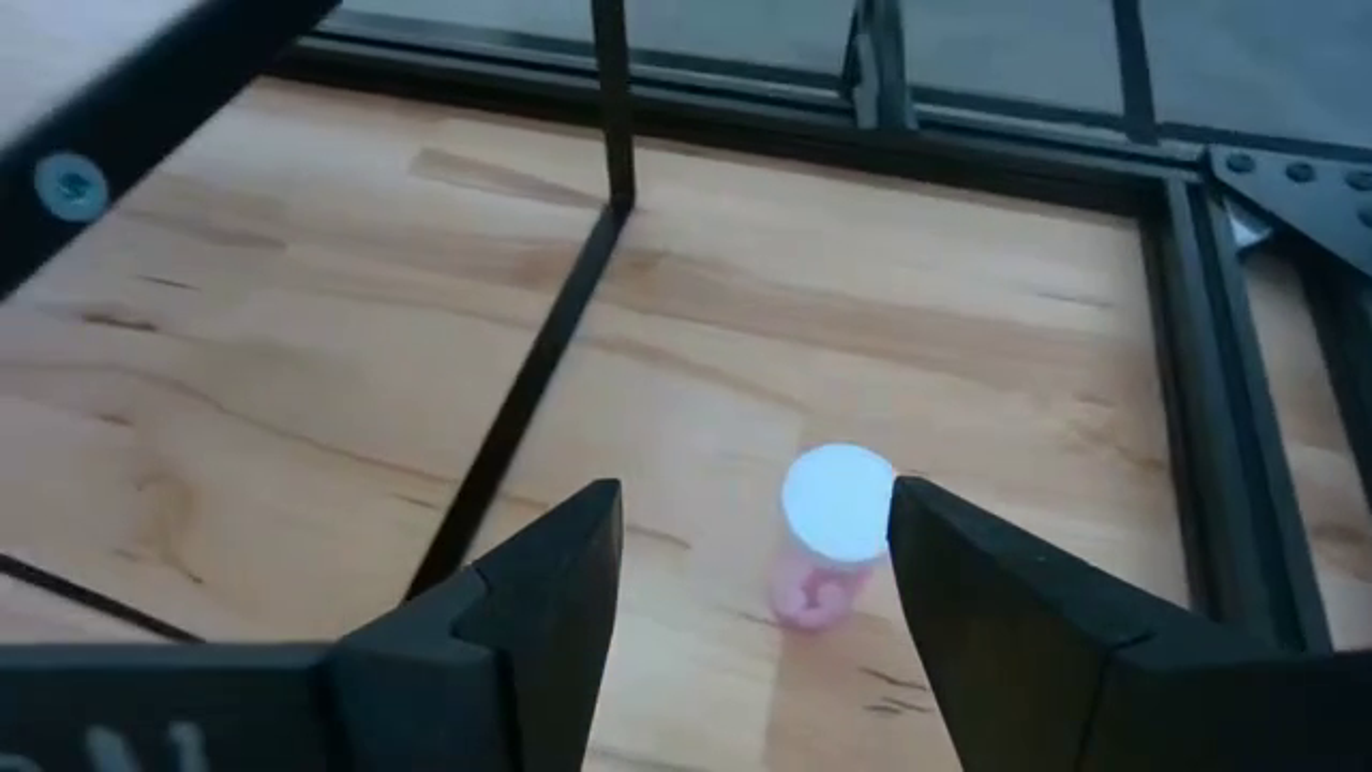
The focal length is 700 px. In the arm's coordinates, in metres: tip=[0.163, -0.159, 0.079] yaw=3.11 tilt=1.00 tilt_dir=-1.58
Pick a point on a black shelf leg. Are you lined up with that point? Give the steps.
Black shelf leg: pixel (526, 397)
Going straight down, the gripper lands at: (748, 664)
Gap right in the image: about -0.070 m
Gap up in the image: about 0.084 m
Image right, in the arm's axes = (cos(yaw), sin(yaw)) = (cos(3.11), sin(3.11)) = (-1.000, 0.032)
Image up, in the arm's axes = (-sin(yaw), cos(yaw)) = (-0.032, -1.000)
Move = gap right * image right + gap up * image up = -0.070 * (-1.000, 0.032) + 0.084 * (-0.032, -1.000) = (0.067, -0.086) m
Target = tip + move = (0.163, -0.159) + (0.067, -0.086) = (0.230, -0.245) m
Distance to move = sqrt(0.067^2 + (-0.086)^2) = 0.109 m
Lined up (within 0.02 m)? 0.109 >= 0.02, so no
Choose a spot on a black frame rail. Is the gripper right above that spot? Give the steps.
Black frame rail: pixel (1201, 408)
Going straight down, the gripper lands at: (748, 664)
Gap right in the image: about 0.141 m
Gap up in the image: about 0.070 m
Image right, in the arm's axes = (cos(yaw), sin(yaw)) = (cos(3.11), sin(3.11)) = (-1.000, 0.032)
Image up, in the arm's axes = (-sin(yaw), cos(yaw)) = (-0.032, -1.000)
Move = gap right * image right + gap up * image up = 0.141 * (-1.000, 0.032) + 0.070 * (-0.032, -1.000) = (-0.143, -0.065) m
Target = tip + move = (0.163, -0.159) + (-0.143, -0.065) = (0.020, -0.224) m
Distance to move = sqrt((-0.143)^2 + (-0.065)^2) = 0.157 m
Lined up (within 0.02 m)? 0.157 >= 0.02, so no
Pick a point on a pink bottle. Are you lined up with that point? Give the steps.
Pink bottle: pixel (828, 537)
Going straight down, the gripper lands at: (748, 664)
Gap right in the image: about 0.016 m
Gap up in the image: about 0.011 m
Image right, in the arm's axes = (cos(yaw), sin(yaw)) = (cos(3.11), sin(3.11)) = (-1.000, 0.032)
Image up, in the arm's axes = (-sin(yaw), cos(yaw)) = (-0.032, -1.000)
Move = gap right * image right + gap up * image up = 0.016 * (-1.000, 0.032) + 0.011 * (-0.032, -1.000) = (-0.016, -0.010) m
Target = tip + move = (0.163, -0.159) + (-0.016, -0.010) = (0.147, -0.169) m
Distance to move = sqrt((-0.016)^2 + (-0.010)^2) = 0.019 m
Lined up (within 0.02 m)? 0.019 < 0.02, so yes
